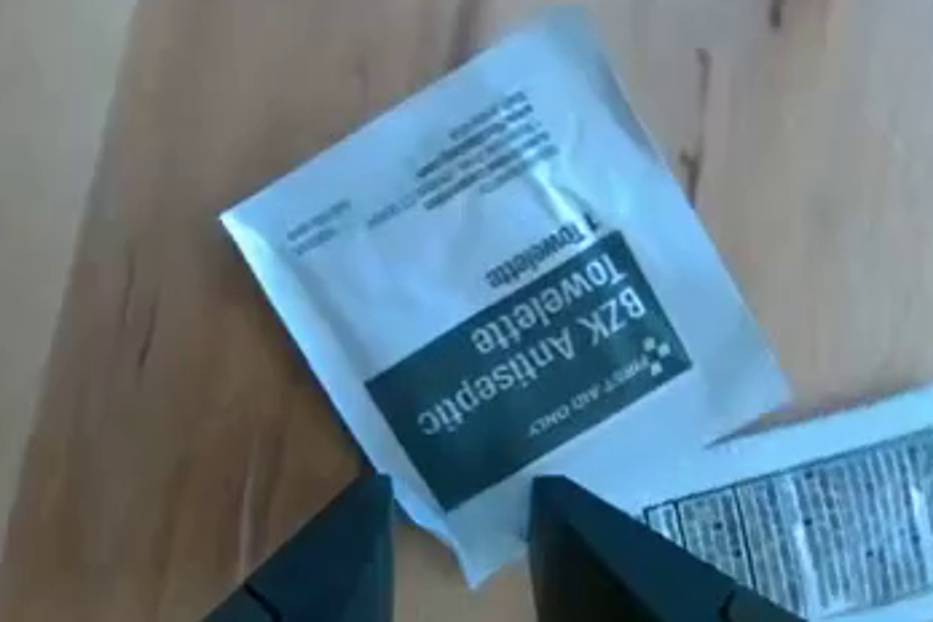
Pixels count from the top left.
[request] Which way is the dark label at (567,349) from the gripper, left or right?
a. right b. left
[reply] a
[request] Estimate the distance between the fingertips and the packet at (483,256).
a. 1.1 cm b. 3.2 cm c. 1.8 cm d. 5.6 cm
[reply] b
